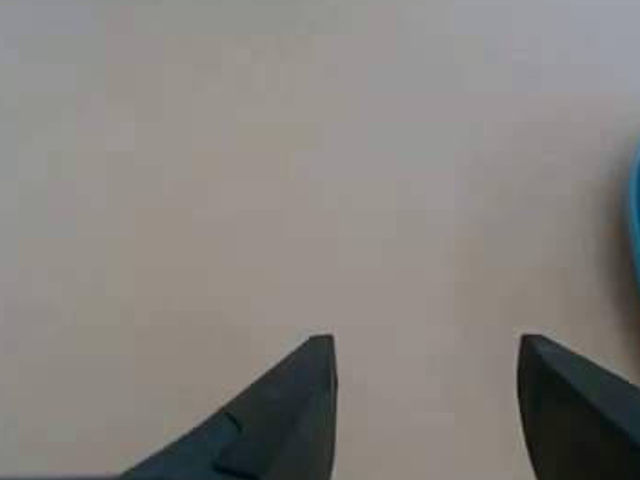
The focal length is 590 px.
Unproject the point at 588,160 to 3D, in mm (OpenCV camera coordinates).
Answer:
(129, -38, 276)

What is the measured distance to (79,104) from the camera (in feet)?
0.688

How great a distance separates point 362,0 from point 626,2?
0.207 meters

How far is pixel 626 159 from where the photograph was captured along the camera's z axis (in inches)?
11.32

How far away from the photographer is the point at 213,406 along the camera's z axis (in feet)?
0.543

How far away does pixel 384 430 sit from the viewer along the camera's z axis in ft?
0.574

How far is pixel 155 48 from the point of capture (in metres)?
0.235

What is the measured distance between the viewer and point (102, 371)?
0.163 meters

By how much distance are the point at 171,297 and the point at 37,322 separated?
3.6 centimetres

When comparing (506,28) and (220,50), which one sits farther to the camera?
(506,28)

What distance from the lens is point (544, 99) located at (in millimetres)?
292

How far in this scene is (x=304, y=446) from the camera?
0.242ft

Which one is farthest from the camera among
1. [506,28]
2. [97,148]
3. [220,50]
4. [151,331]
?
[506,28]

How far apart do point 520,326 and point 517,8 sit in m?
0.208

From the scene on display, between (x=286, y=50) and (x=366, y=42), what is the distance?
1.62 inches

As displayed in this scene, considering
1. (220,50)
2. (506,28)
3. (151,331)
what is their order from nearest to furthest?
(151,331) < (220,50) < (506,28)

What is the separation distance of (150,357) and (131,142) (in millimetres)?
78

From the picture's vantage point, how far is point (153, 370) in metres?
0.167

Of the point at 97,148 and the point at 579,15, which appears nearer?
the point at 97,148

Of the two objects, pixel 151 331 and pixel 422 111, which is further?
pixel 422 111

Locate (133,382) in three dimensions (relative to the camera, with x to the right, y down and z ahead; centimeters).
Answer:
(-5.1, 3.9, 16.3)

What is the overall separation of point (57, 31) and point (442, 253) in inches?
6.38

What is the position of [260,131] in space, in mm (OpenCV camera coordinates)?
(-22, -40, 227)
